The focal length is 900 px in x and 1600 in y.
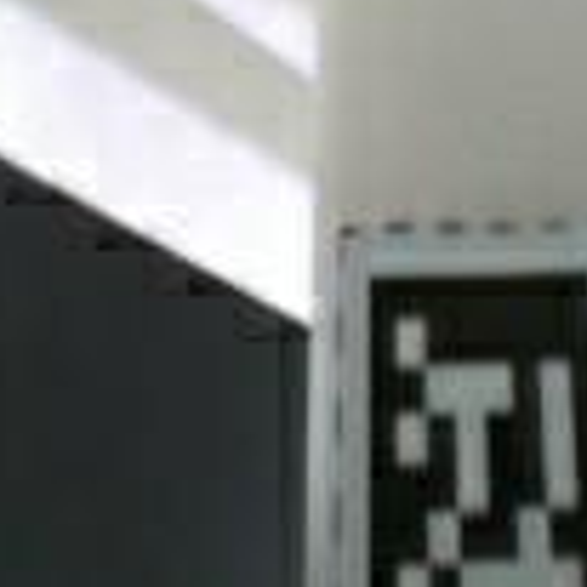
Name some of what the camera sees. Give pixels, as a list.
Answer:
- leg (487, 230)

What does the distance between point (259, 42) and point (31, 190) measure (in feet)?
0.249

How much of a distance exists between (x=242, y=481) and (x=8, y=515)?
0.071 metres

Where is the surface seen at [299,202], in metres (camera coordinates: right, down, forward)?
(0.001, -0.008, 0.139)

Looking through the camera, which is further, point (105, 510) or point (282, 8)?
point (105, 510)

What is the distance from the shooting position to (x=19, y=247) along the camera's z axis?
0.206 meters

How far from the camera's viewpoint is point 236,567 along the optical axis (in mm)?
259

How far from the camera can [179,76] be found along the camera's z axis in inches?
5.32

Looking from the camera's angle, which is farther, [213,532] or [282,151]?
[213,532]

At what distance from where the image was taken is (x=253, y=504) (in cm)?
24.2

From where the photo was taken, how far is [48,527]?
0.867 ft

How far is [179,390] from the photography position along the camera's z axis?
222 millimetres

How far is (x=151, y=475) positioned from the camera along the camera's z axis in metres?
0.243

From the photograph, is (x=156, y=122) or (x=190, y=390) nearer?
(x=156, y=122)

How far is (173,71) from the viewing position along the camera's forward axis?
0.135m

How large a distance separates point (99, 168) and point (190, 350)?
7.3cm

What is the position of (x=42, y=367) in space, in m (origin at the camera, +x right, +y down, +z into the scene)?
(-0.059, 0.010, 0.226)

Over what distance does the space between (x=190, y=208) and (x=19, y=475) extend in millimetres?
128
